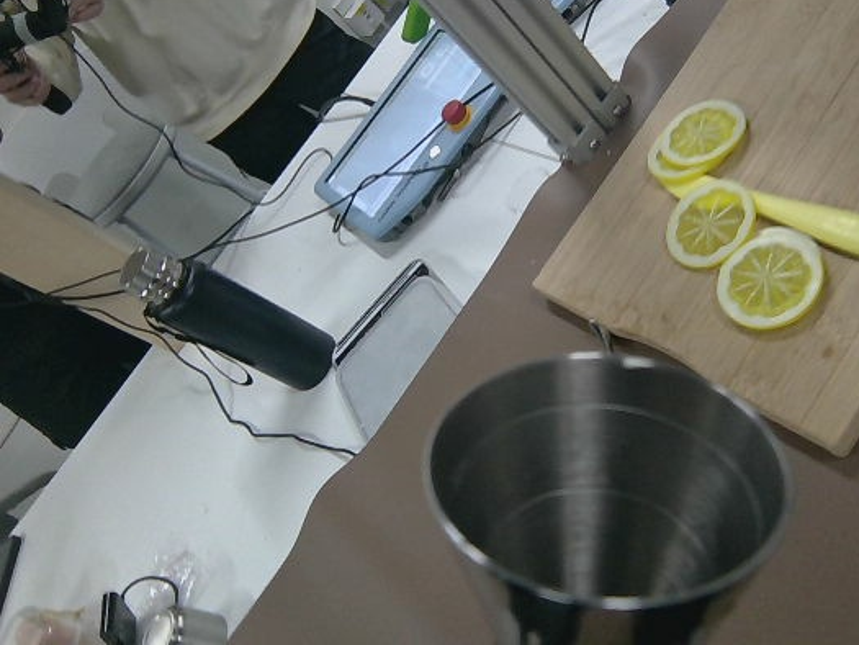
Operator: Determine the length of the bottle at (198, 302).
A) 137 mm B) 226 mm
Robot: B
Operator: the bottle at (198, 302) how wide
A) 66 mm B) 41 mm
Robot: A
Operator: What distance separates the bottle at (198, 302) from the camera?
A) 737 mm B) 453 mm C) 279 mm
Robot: A
